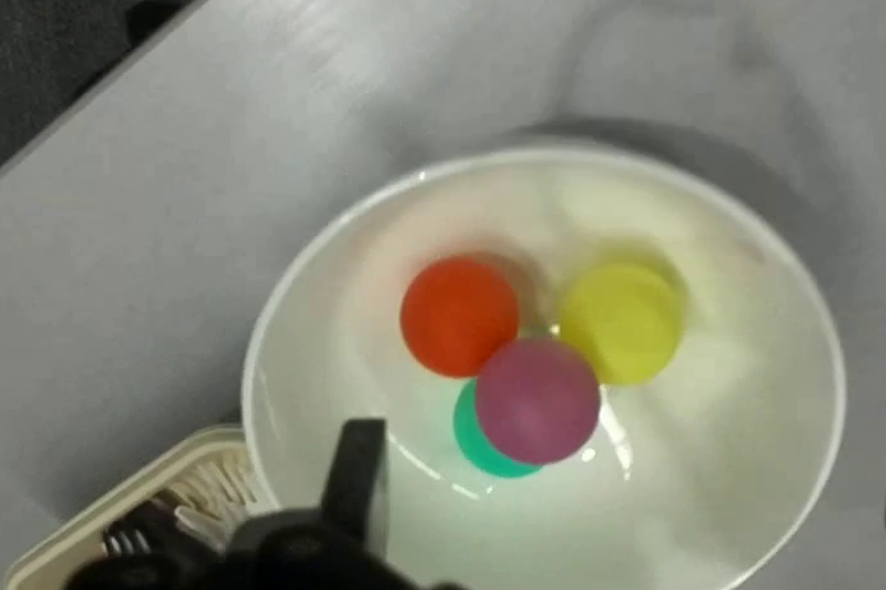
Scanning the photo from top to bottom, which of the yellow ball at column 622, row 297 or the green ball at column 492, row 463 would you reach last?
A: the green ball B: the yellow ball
A
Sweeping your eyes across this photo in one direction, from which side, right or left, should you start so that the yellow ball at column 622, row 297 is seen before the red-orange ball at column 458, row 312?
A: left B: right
B
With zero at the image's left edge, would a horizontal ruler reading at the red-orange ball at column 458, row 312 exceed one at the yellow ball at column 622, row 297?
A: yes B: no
B
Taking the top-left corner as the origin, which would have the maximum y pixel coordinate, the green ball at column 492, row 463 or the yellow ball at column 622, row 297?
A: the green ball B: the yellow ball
A
